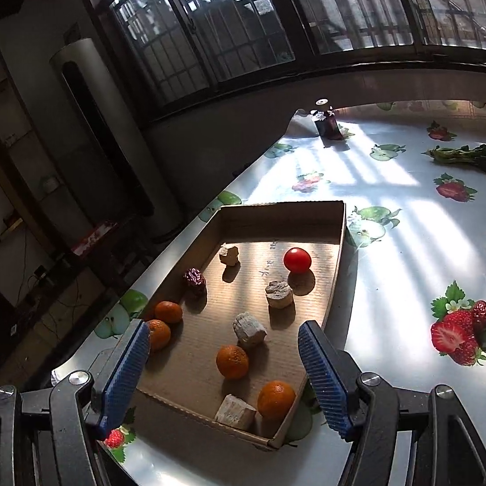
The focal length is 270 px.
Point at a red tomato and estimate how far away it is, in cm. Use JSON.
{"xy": [297, 259], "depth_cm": 30.0}
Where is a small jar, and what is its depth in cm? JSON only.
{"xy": [324, 116], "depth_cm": 58.7}
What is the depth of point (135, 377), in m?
0.091
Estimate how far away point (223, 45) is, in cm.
137.8
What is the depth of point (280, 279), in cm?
31.6
